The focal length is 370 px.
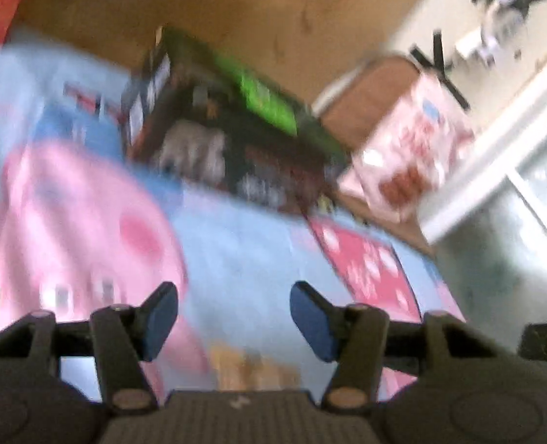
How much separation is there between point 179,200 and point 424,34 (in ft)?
1.541

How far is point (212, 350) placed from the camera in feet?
0.652

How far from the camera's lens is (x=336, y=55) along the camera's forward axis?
1.524 feet

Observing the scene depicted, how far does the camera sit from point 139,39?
36.7cm

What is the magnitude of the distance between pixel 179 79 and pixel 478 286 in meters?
0.702

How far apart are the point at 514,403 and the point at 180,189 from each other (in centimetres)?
26.2

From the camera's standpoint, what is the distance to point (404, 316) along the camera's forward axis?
40.3 centimetres

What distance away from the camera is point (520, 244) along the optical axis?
24.23 inches

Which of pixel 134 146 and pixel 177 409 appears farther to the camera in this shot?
pixel 134 146

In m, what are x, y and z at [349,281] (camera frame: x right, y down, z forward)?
(0.078, 0.062, 0.366)

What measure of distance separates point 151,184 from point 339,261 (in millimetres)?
215

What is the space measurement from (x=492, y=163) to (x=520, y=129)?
106 mm

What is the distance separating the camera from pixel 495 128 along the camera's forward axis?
0.676m

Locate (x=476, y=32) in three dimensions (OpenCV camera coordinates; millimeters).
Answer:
(344, -304, 472)

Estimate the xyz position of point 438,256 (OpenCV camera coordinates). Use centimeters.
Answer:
(36.9, 7.9, 75.1)

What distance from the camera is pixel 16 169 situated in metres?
0.174

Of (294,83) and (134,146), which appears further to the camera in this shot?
(294,83)

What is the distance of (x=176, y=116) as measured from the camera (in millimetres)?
240

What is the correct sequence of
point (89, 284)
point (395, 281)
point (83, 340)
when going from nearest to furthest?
point (83, 340) < point (89, 284) < point (395, 281)

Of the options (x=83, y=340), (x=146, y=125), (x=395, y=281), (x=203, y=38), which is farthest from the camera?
(x=395, y=281)

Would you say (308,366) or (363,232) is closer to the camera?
(308,366)

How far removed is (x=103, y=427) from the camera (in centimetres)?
4.9

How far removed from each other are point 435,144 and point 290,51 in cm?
26.3
